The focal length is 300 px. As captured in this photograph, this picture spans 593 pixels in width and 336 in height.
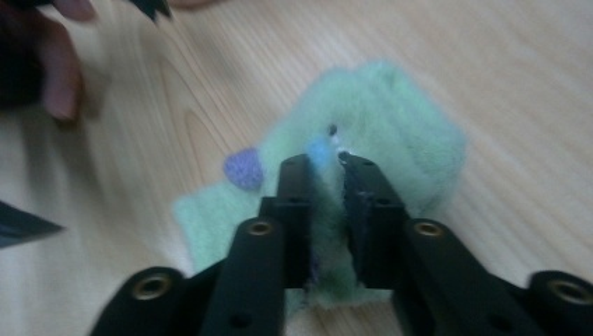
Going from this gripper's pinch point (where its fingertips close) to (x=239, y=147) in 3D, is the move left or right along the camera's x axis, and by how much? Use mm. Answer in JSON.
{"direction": "left", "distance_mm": 38}

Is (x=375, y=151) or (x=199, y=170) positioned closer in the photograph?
(x=375, y=151)

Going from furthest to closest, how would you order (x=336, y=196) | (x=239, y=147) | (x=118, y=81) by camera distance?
1. (x=118, y=81)
2. (x=239, y=147)
3. (x=336, y=196)

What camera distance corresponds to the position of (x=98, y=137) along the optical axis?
169 millimetres

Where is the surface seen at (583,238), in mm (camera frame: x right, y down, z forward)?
(126, 30, 132)

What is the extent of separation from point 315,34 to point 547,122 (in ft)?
0.451

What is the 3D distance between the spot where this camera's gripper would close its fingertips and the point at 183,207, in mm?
71

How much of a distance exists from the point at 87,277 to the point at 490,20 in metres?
0.264

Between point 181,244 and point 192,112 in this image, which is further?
point 192,112

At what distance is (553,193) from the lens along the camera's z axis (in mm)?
140

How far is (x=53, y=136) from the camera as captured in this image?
17.1 cm

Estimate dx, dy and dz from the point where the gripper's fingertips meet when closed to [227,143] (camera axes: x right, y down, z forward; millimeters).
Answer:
(-45, -22, 51)

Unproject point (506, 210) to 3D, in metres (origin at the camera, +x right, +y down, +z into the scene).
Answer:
(0.097, 0.019, 0.139)

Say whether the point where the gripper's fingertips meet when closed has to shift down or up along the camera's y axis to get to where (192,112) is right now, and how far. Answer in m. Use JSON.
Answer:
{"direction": "up", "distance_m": 0.040}

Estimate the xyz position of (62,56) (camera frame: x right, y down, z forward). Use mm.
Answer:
(-119, -57, 154)

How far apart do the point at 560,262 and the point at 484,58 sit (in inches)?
4.51

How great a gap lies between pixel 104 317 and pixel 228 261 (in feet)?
0.074

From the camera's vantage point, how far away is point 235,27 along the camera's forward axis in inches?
7.82

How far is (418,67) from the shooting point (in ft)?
0.576

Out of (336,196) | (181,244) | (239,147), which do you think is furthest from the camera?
(239,147)

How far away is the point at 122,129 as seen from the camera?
0.171m

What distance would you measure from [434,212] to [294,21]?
0.486 feet

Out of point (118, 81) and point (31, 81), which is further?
point (118, 81)

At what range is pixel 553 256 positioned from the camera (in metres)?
0.129

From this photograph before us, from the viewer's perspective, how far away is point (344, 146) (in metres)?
0.107

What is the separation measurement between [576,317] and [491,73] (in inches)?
6.18

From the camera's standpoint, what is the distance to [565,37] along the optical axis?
17.8 cm
